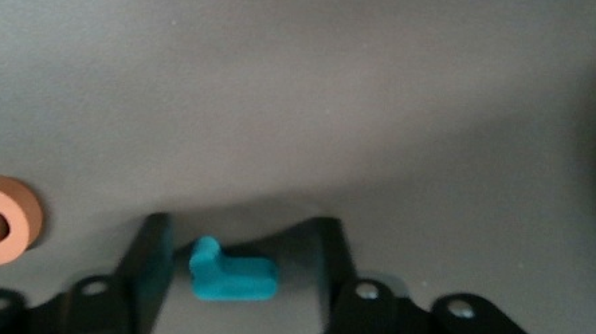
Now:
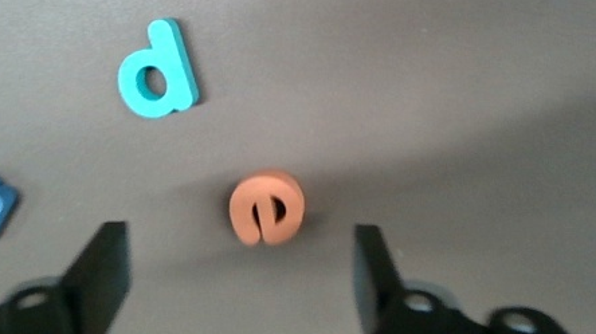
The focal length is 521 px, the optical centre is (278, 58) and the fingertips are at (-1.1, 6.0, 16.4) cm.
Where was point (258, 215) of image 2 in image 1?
out of view
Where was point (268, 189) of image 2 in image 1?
out of view
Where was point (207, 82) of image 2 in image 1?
out of view
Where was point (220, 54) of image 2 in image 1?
out of view
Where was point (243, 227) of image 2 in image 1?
out of view
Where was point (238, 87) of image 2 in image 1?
out of view
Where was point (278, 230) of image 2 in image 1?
[2, 248]
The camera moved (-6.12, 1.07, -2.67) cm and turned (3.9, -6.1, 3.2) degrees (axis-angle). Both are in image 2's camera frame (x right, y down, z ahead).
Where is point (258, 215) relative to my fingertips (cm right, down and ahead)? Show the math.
In image 1: out of view, so can't triangulate
Estimated depth ≈ 18.1 cm
Right of the camera = (x - centre x) * depth / focal length = (258 - 278) * 18.1 / 521 = -0.7 cm
Down from the camera = (y - centre y) * depth / focal length = (215 - 58) * 18.1 / 521 = 5.5 cm
Offset = (right, down, depth) - fingertips = (-0.7, 5.5, 18.1) - (-1.1, 6.0, 16.4) = (0.4, -0.5, 1.7) cm
Would the fingertips close on that exact spot? no
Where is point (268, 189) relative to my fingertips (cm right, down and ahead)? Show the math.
In image 1: out of view, so can't triangulate
Estimated depth ≈ 18.0 cm
Right of the camera = (x - centre x) * depth / focal length = (268 - 278) * 18.0 / 521 = -0.3 cm
Down from the camera = (y - centre y) * depth / focal length = (189 - 58) * 18.0 / 521 = 4.5 cm
Offset = (right, down, depth) - fingertips = (-0.3, 4.5, 18.0) - (-1.1, 6.0, 16.4) = (0.8, -1.5, 1.6) cm
Would the fingertips close on that exact spot? no
